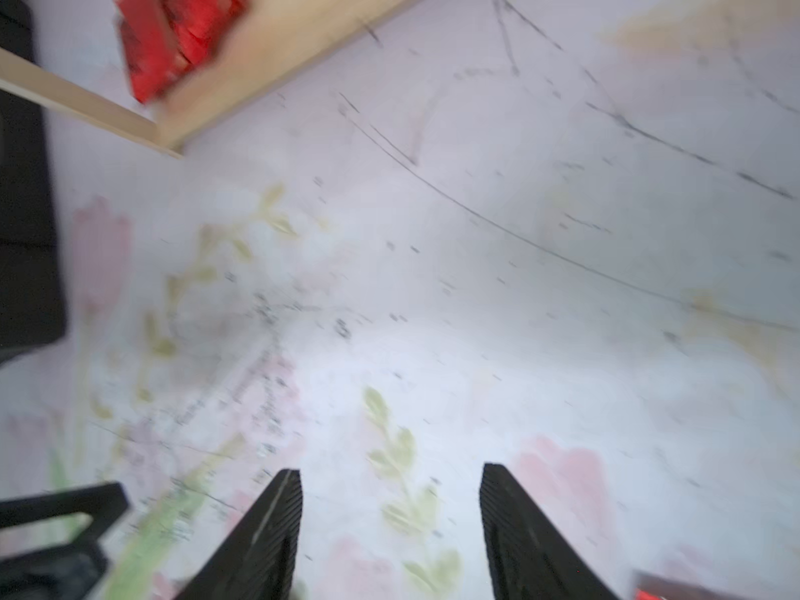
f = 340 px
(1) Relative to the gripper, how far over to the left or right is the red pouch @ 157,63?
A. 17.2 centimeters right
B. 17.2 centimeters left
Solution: B
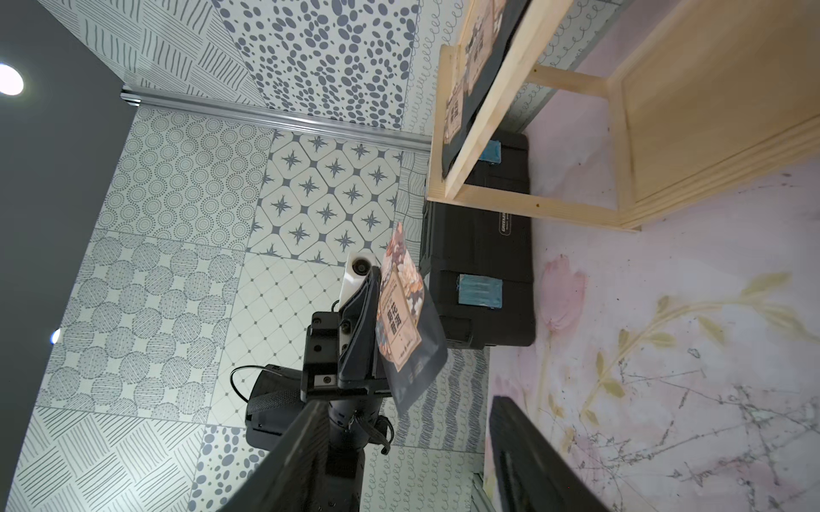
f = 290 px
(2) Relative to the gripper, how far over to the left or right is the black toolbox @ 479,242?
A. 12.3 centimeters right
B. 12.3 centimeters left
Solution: A
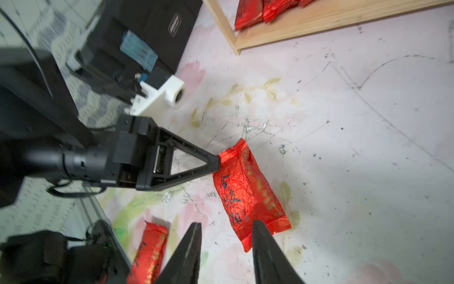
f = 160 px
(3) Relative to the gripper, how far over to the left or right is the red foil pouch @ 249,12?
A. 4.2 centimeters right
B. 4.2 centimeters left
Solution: A
